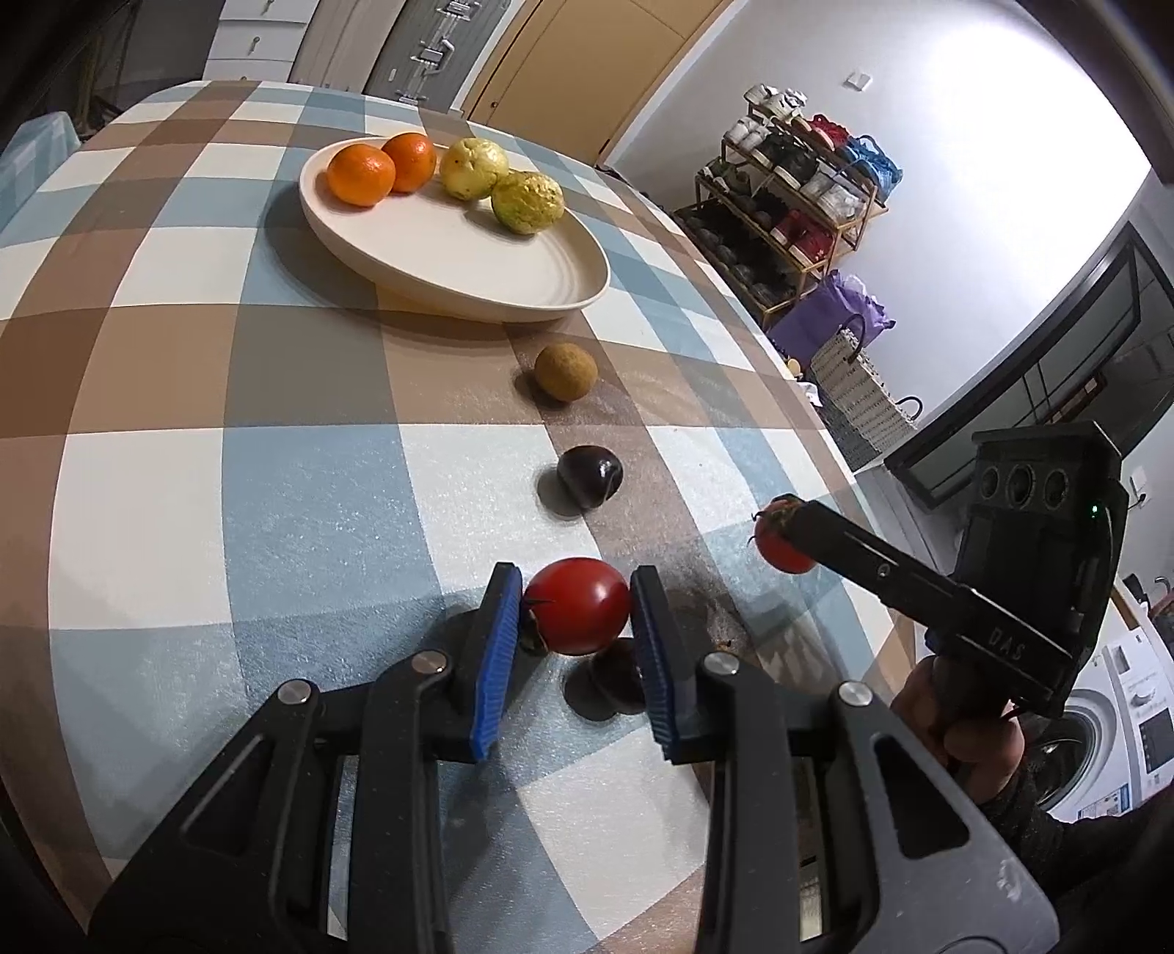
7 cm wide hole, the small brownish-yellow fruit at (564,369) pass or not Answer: yes
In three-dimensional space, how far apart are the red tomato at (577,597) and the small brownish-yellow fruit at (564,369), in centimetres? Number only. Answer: 13.0
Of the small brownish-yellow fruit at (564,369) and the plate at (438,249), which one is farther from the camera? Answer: plate
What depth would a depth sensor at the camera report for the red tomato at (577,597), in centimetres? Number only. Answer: 12.8
